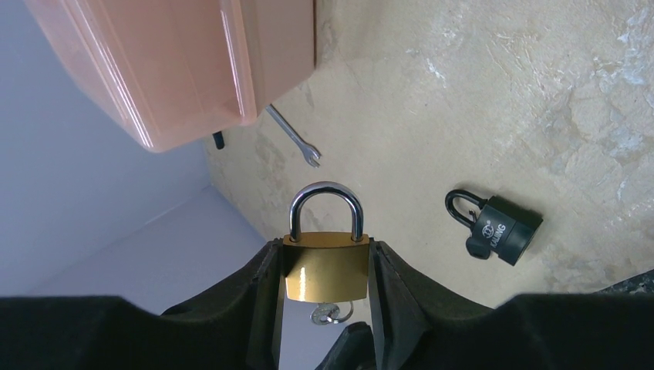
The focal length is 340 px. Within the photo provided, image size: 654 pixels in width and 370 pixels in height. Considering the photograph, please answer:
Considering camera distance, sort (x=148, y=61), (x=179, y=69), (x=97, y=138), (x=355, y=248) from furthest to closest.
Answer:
(x=97, y=138) → (x=179, y=69) → (x=148, y=61) → (x=355, y=248)

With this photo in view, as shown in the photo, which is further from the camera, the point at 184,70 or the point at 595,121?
the point at 184,70

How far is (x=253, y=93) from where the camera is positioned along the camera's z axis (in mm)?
322

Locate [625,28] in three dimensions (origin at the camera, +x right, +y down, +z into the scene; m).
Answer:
(0.174, -0.096, 0.197)

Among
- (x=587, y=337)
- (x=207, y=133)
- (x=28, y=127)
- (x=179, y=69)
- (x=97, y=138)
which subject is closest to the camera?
(x=587, y=337)

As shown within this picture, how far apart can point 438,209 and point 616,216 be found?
0.534 feet

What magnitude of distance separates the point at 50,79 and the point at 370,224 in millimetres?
536

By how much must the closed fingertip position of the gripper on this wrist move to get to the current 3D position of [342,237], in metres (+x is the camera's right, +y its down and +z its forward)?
(0.006, -0.004, 0.003)

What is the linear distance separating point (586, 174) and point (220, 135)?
2.098ft

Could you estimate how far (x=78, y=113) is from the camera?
22.56 inches

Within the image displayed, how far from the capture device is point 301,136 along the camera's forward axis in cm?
50.5

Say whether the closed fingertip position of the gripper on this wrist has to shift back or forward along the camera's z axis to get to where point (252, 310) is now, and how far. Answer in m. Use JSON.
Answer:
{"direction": "back", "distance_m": 0.060}

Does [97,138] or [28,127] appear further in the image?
[97,138]

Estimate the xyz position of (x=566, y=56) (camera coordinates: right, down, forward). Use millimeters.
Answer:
(158, -90, 224)

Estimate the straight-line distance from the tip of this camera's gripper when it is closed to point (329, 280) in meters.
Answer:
0.014

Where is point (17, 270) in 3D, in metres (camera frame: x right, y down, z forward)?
(-0.672, 0.173, 0.705)

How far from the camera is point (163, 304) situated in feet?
2.616

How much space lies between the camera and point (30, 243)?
683mm

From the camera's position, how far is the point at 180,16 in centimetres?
25.4

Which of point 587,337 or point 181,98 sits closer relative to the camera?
point 587,337

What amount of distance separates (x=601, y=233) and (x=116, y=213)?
914 millimetres

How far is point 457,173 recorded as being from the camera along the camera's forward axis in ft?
1.114

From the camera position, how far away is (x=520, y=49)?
24.1 cm

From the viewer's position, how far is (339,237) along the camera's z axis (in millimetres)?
151

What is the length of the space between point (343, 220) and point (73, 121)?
0.498m

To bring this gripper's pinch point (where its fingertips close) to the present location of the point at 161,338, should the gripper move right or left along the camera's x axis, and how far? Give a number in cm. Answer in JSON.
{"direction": "left", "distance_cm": 2.1}

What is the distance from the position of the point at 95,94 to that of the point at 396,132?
30.1cm
